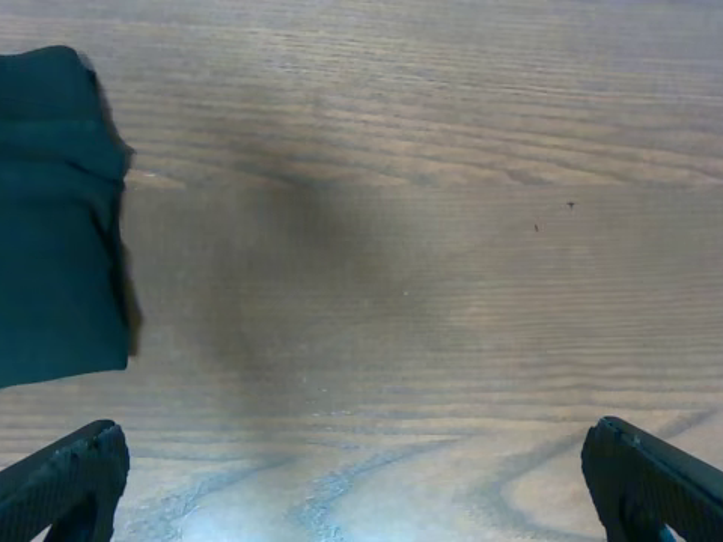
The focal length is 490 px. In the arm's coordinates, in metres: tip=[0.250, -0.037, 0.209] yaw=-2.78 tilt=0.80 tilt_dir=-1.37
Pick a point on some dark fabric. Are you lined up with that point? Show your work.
Dark fabric: at (0, 157)
Spot straight below the gripper: (296, 440)
Error right in the picture ~ -0.183 m
Error up in the picture ~ 0.153 m
Picture right, in the arm's axes = (cos(yaw), sin(yaw)) = (cos(-2.78), sin(-2.78)) = (-0.935, -0.354)
Picture up, in the arm's axes = (-sin(yaw), cos(yaw)) = (0.354, -0.935)
Move = error right * picture right + error up * picture up = -0.183 * (-0.935, -0.354) + 0.153 * (0.354, -0.935) = (0.225, -0.078) m
New position = tip + move = (0.250, -0.037) + (0.225, -0.078) = (0.475, -0.115) m
Length of the move = sqrt(0.225**2 + (-0.078)**2) = 0.238 m
Lined up (within 0.02 m)? 0.238 >= 0.02, so no
